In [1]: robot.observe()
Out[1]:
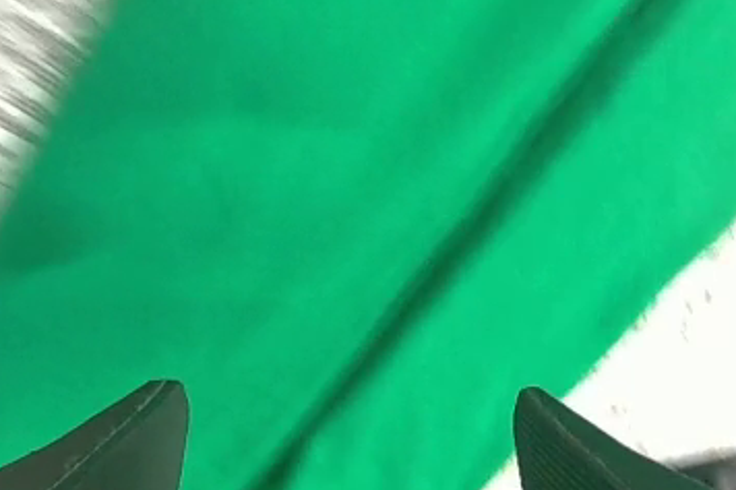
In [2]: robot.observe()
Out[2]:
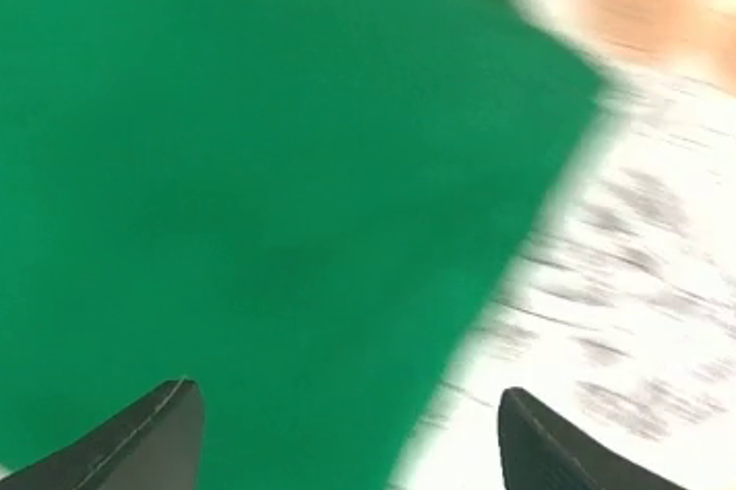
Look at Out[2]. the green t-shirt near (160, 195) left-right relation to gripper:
left
